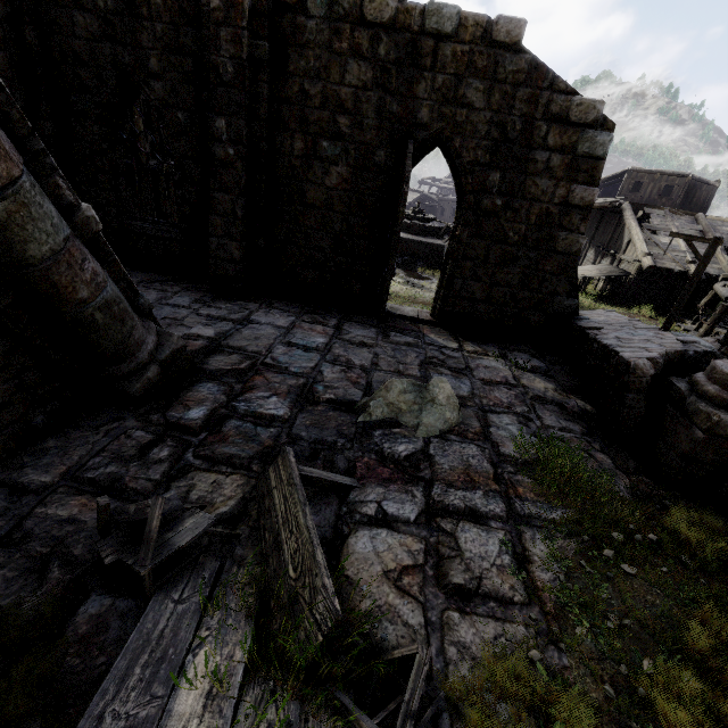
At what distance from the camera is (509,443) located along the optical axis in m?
5.34

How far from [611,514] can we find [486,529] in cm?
157

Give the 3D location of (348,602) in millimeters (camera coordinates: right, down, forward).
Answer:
(-117, 1820, 2779)

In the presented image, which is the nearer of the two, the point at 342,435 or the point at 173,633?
the point at 173,633

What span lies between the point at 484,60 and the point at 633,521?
8065 millimetres

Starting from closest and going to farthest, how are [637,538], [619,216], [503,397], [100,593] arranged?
[100,593] < [637,538] < [503,397] < [619,216]

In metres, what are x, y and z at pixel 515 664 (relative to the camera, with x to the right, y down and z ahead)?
(1.13, 2.24, 2.71)

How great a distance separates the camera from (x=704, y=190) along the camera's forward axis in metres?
32.4

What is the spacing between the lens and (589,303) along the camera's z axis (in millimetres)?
20953

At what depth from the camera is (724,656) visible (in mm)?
2883

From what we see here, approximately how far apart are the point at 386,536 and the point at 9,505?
3.53 m

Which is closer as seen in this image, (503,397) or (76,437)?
(76,437)

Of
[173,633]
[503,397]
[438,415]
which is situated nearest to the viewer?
[173,633]

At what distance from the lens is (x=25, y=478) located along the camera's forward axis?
3.62 meters

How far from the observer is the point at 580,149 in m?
7.30

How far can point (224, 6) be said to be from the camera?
668cm

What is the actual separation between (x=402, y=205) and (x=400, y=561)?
6278mm

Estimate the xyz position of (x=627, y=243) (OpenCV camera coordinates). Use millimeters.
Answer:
(17103, -7794, 23641)

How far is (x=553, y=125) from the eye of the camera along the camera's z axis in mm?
7219

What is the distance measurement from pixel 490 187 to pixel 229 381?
6681 millimetres

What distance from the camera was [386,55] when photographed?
704 cm

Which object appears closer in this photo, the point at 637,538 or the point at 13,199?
the point at 13,199

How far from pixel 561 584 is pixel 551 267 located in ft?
23.0
